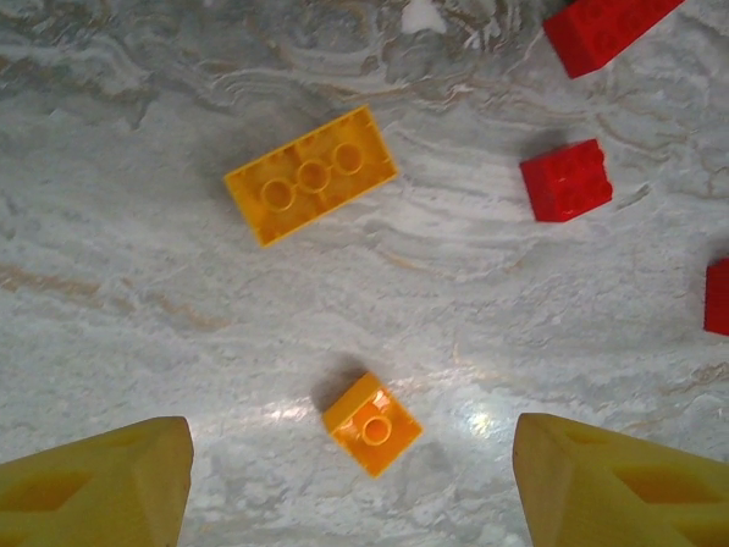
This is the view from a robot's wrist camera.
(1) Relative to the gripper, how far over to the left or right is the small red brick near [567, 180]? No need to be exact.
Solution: Right 10 cm.
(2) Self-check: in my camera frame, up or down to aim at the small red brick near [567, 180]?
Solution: Up.
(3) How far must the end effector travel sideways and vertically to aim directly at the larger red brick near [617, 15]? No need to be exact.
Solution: Right 12 cm; up 8 cm.
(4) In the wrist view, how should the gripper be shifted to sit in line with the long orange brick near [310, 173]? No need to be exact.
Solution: Left 2 cm; up 2 cm.
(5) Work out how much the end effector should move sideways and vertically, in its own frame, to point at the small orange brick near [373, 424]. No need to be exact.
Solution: Right 1 cm; down 8 cm.
